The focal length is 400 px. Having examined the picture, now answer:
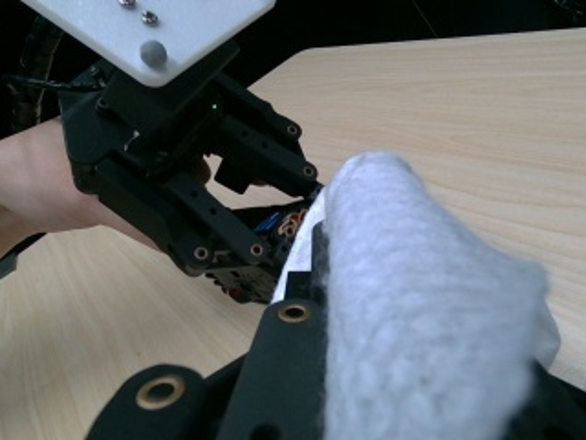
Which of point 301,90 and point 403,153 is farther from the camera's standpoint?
point 301,90

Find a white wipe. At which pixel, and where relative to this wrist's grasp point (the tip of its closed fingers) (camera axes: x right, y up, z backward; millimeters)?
[414,310], offset (5, -9, 46)

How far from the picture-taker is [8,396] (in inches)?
11.57

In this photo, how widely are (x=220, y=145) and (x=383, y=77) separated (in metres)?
0.31

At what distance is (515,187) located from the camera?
0.24m

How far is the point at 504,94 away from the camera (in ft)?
1.04

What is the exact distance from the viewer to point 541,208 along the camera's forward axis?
0.715ft

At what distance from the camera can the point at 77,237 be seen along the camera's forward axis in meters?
0.46

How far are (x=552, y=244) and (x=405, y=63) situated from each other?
1.013 feet

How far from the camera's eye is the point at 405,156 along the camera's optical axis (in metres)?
0.31

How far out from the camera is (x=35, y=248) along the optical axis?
48.1cm

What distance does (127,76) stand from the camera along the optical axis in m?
0.12

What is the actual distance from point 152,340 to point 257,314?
8.0cm

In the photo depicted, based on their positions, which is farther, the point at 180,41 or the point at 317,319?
the point at 180,41

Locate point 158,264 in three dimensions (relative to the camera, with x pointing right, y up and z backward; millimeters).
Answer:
(-113, -38, -343)

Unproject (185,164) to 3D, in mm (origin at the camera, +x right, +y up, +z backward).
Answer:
(-45, 24, -172)

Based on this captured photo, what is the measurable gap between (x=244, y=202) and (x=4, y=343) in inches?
9.26

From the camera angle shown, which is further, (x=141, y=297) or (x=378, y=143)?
(x=378, y=143)
